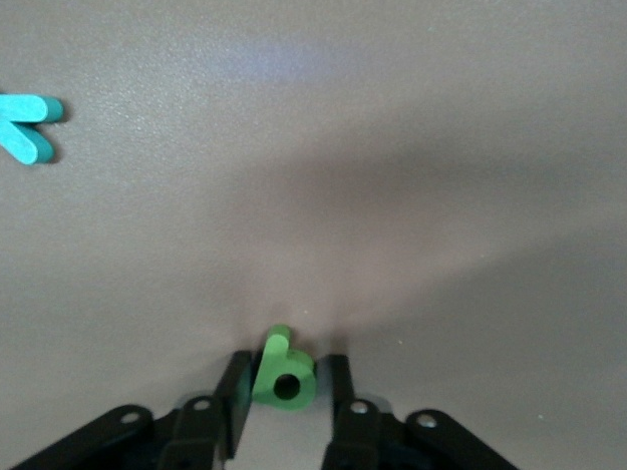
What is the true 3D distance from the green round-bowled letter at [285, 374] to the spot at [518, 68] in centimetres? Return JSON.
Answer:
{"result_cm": 14.0}
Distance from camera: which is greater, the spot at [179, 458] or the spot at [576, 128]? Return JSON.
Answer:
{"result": "spot at [576, 128]"}
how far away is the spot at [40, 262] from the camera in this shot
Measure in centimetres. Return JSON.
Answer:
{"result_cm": 14.9}
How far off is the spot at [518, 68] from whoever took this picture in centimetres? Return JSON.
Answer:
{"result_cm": 12.7}
